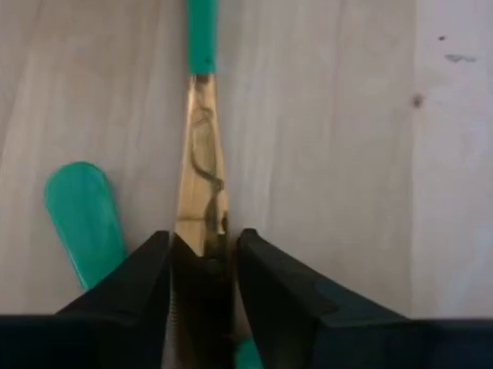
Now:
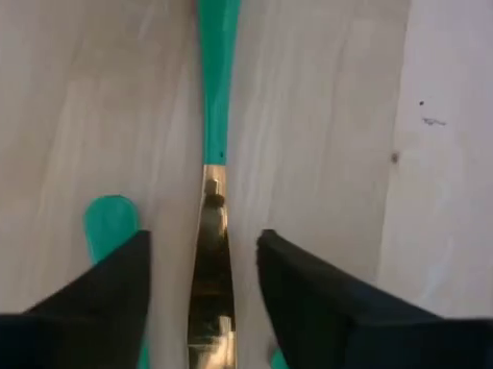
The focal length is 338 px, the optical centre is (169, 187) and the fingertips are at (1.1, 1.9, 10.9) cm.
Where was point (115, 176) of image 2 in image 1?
[84, 145]
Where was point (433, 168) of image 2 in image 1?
[465, 111]
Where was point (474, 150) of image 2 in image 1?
out of view
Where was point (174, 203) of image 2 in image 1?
[157, 171]
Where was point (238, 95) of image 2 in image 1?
[224, 41]
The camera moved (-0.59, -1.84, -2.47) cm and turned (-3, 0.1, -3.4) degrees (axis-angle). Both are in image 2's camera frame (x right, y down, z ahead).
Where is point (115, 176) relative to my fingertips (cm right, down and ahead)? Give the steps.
Match in image 1: (84, 145)
Lens distortion: small
With the camera's turn undone = (84, 145) rotated by (3, -0.1, 3.4) degrees = (86, 122)
Shift in y = 122 − 176 = -54 px
Pixels from centre = 122 − 187 = -65 px
Depth = (focal length × move down − pixels from centre × move ahead) / shift = (338 × (-1.84) − (-65) × (-2.47)) / (-54) = (-621.92 − 160.55) / (-54) = -782.47 / (-54) = 14.5 cm
Right of the camera = (x − centre x) × depth / focal length = (115 − 169) × 14.5 / 338 = -2.3 cm
Down from the camera = (y − centre y) × depth / focal length = (176 − 187) × 14.5 / 338 = -0.5 cm
From the fingertips = (right, down, depth) − fingertips = (-2.3, -0.5, 14.5) − (1.1, 1.9, 10.9) = (-3.4, -2.4, 3.6) cm
Between the fingers? no
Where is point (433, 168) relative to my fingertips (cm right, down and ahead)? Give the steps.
Match in image 1: (465, 111)
Lens distortion: small
With the camera's turn undone = (465, 111) rotated by (3, -0.1, 3.4) degrees = (472, 110)
Shift in y = 110 − 168 = -58 px
Pixels from centre = 110 − 187 = -77 px
Depth = (focal length × move down − pixels from centre × move ahead) / shift = (338 × (-1.84) − (-77) × (-2.47)) / (-58) = (-621.92 − 190.19) / (-58) = -812.11 / (-58) = 14.0 cm
Right of the camera ≈ 11.1 cm
Down from the camera ≈ -0.8 cm
From the fingertips = (right, down, depth) − fingertips = (11.1, -0.8, 14.0) − (1.1, 1.9, 10.9) = (10.0, -2.7, 3.1) cm
Between the fingers? no
